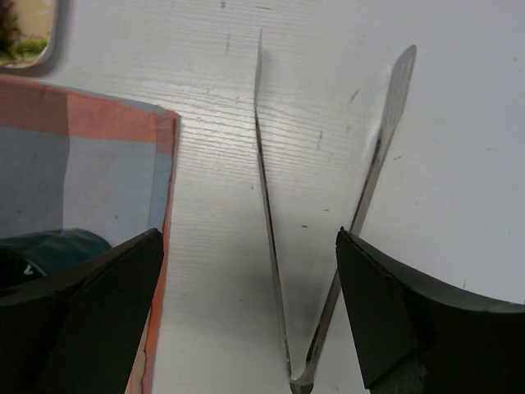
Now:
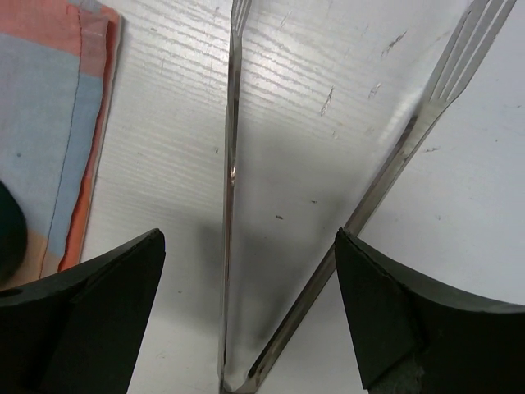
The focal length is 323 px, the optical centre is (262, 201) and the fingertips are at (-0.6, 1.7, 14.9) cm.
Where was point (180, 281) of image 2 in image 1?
[240, 292]
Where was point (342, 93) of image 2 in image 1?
[328, 133]
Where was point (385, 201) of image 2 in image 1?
[375, 199]
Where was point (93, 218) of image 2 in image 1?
[171, 254]
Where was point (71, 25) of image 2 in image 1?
[150, 125]
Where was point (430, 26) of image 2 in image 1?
[374, 82]
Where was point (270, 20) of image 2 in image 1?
[272, 98]
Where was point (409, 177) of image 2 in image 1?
[387, 179]
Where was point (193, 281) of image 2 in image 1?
[250, 288]
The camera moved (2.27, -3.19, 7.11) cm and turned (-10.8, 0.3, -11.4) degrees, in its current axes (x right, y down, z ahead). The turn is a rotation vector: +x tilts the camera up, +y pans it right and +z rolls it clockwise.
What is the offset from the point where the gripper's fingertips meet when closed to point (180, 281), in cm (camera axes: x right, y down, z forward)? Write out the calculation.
Same point in image 1: (240, 292)
Lens distortion: small
Corrected for the turn = (240, 292) rotated by (10.8, -0.3, 11.4) degrees = (228, 223)
Disparity in y = 223 − 281 = -58 px
Pixels from centre = 223 − 201 = 22 px
Depth = (focal length × move down − pixels from centre × move ahead) ÷ disparity = (323 × (-3.19) − 22 × 7.11) ÷ (-58) = (-1030.37 − 156.42) ÷ (-58) = -1186.79 ÷ (-58) = 20.5 cm
Right of the camera = (x − centre x) × depth ÷ focal length = (180 − 262) × 20.5 ÷ 323 = -5.2 cm
Down from the camera = (y − centre y) × depth ÷ focal length = (281 − 201) × 20.5 ÷ 323 = 5.1 cm
From the fingertips = (right, down, depth) − fingertips = (-5.2, 5.1, 20.5) − (-0.6, 1.7, 14.9) = (-4.6, 3.4, 5.6) cm
Between the fingers? no
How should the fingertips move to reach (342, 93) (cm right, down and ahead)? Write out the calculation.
Same point in image 1: (328, 133)
Lens distortion: small
Corrected for the turn = (328, 133) rotated by (10.8, -0.3, 11.4) degrees = (349, 82)
Disparity in y = 82 − 93 = -11 px
Pixels from centre = 82 − 201 = -119 px
Depth = (focal length × move down − pixels from centre × move ahead) ÷ disparity = (323 × (-3.19) − (-119) × 7.11) ÷ (-11) = (-1030.37 − (-846.09)) ÷ (-11) = -184.28 ÷ (-11) = 16.8 cm
Right of the camera = (x − centre x) × depth ÷ focal length = (342 − 262) × 16.8 ÷ 323 = 4.2 cm
Down from the camera = (y − centre y) × depth ÷ focal length = (93 − 201) × 16.8 ÷ 323 = -5.6 cm
From the fingertips = (right, down, depth) − fingertips = (4.2, -5.6, 16.8) − (-0.6, 1.7, 14.9) = (4.8, -7.3, 1.9) cm
Between the fingers? no
